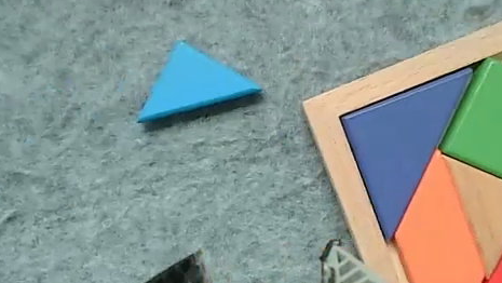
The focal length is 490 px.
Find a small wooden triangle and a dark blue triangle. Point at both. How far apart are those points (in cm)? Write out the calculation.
Small wooden triangle: at (496, 203), depth ≈ 17.2 cm
Dark blue triangle: at (395, 135), depth ≈ 17.3 cm
Gap in the image plane ≈ 4.2 cm
Depth gap = 17.3 − 17.2 = 0.1 cm
Straight-line distance = √(gap in the image plane² + depth gap²) = √(4.2² + 0.1²) = 4.2 cm
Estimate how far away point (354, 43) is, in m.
0.179
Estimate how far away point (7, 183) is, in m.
0.196
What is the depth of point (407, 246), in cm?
17.8
